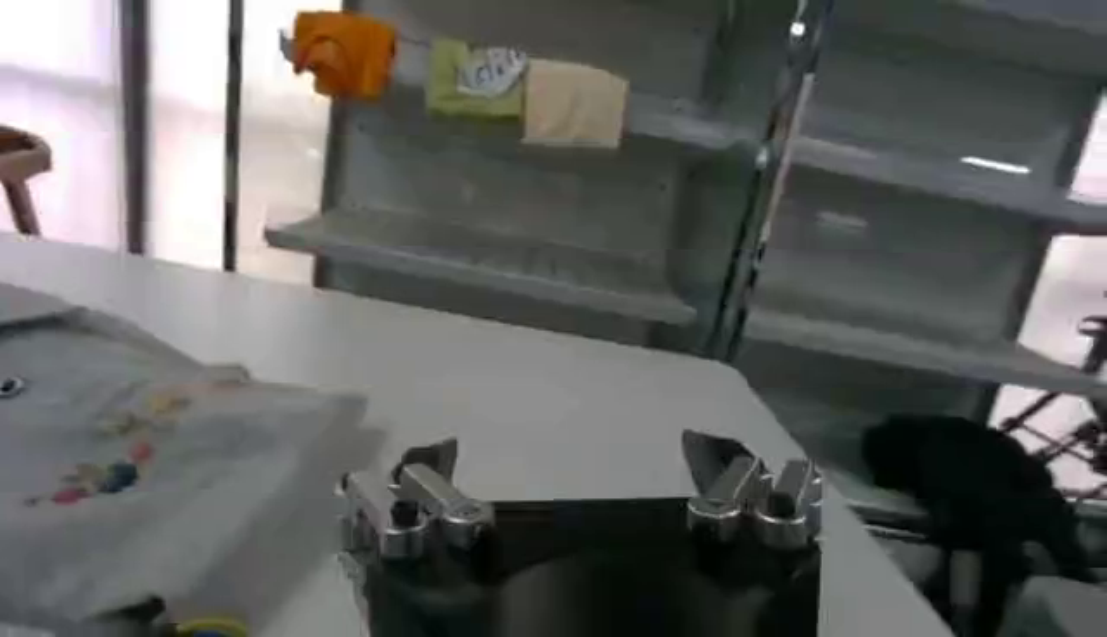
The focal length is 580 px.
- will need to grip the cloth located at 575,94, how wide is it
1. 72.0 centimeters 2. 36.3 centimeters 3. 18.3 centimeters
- 3. 18.3 centimeters
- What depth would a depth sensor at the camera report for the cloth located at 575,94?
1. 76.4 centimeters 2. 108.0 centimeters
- 2. 108.0 centimeters
